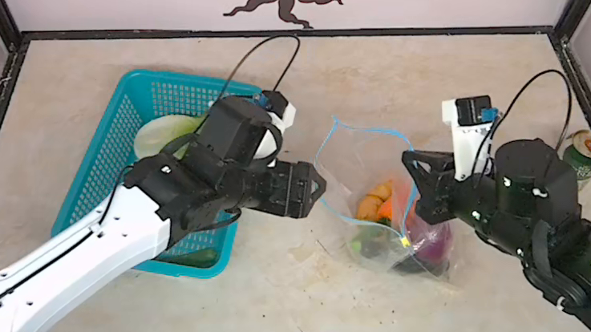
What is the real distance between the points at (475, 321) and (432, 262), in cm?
12.0
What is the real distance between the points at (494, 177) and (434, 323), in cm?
39.4
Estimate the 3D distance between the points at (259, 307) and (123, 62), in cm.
58.1
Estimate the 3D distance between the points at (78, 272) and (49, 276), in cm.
2.2
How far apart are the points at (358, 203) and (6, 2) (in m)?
0.82
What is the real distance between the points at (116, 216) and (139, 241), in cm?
3.1
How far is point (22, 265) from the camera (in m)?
0.47
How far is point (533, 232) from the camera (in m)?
0.55
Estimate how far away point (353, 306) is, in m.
0.88
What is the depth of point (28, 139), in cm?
108.7
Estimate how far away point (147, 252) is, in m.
0.54
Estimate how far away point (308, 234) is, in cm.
95.1
